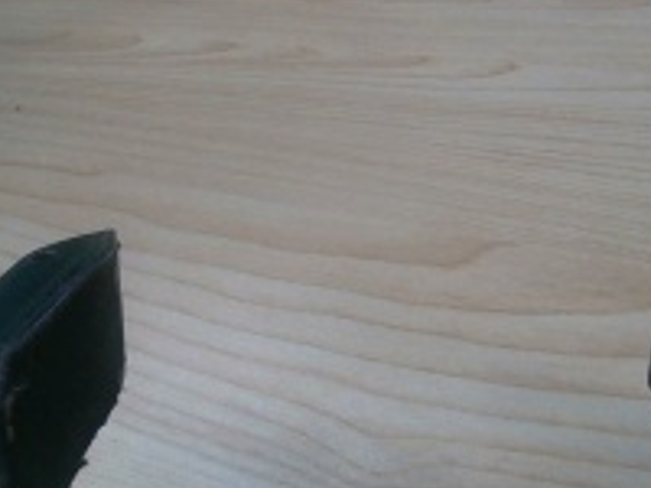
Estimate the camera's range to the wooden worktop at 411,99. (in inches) 9.9 inches.
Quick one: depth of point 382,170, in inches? 8.7 inches.
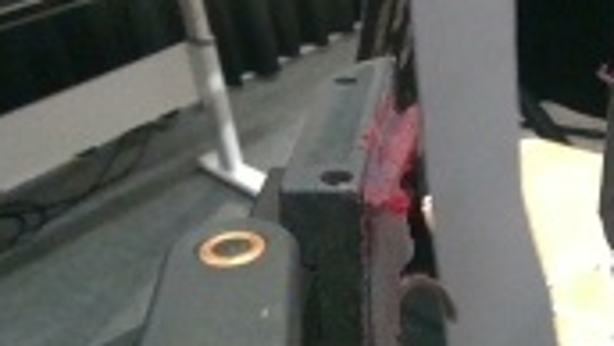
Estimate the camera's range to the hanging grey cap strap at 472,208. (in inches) 5.9 inches.
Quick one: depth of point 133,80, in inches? 75.2 inches.
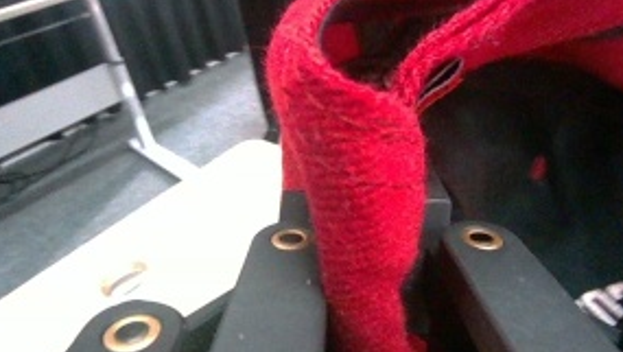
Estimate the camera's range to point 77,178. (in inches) 72.6 inches.
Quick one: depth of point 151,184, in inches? 67.8 inches.
